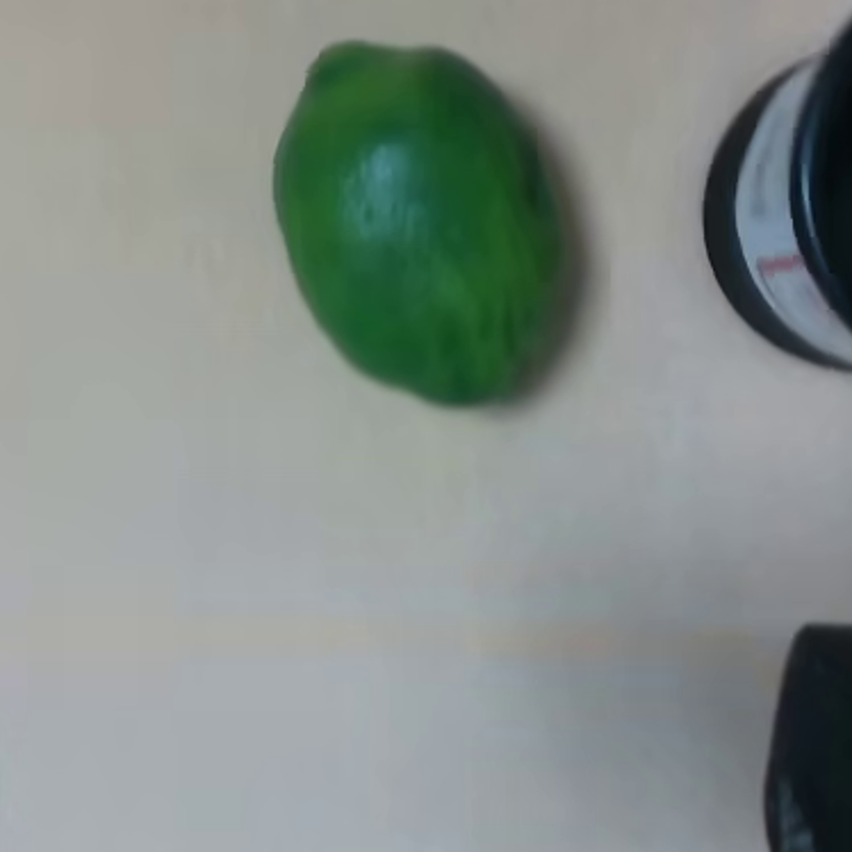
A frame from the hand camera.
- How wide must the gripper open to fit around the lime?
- About 59 millimetres.
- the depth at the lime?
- About 272 millimetres.
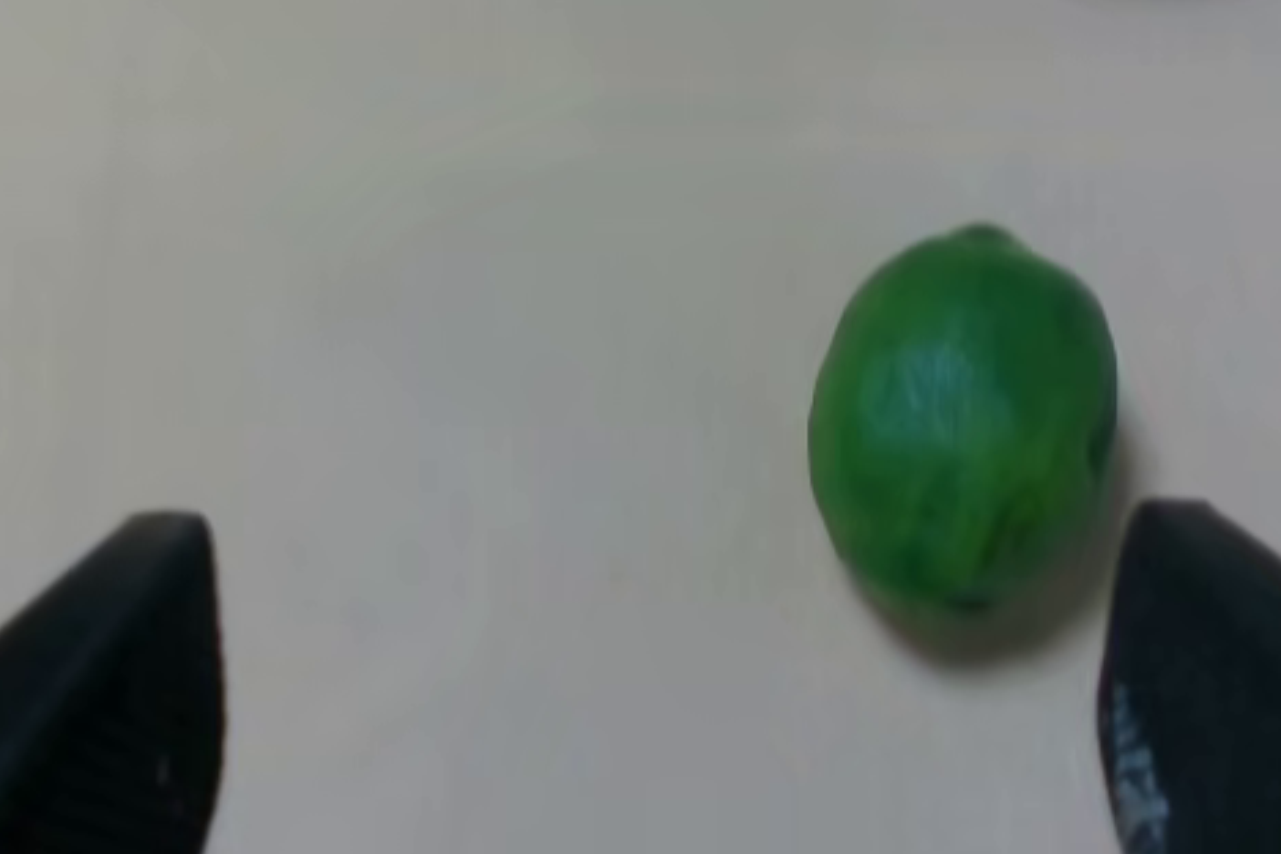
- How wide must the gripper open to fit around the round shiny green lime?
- About 59 millimetres.
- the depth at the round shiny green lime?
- About 316 millimetres.
